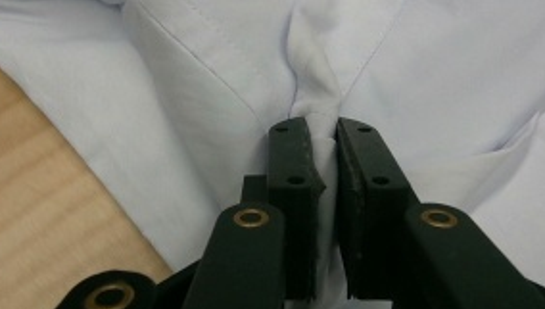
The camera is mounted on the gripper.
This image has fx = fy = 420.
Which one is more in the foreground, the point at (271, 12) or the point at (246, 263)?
the point at (246, 263)
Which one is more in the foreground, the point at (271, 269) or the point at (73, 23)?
the point at (271, 269)
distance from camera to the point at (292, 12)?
approx. 126 mm
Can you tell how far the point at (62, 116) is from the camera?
approx. 109 mm
